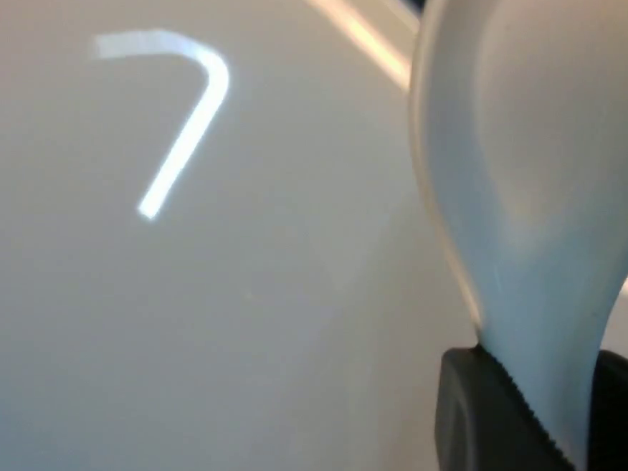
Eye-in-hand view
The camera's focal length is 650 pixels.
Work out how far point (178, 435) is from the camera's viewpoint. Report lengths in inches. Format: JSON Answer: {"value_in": 8}
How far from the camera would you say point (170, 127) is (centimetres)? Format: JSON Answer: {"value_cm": 20}
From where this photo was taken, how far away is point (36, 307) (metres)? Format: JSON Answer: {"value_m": 0.19}
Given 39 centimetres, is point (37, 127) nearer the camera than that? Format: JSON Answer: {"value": true}
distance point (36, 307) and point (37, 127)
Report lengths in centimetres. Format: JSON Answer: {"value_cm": 6}
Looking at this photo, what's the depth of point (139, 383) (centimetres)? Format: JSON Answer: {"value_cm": 20}
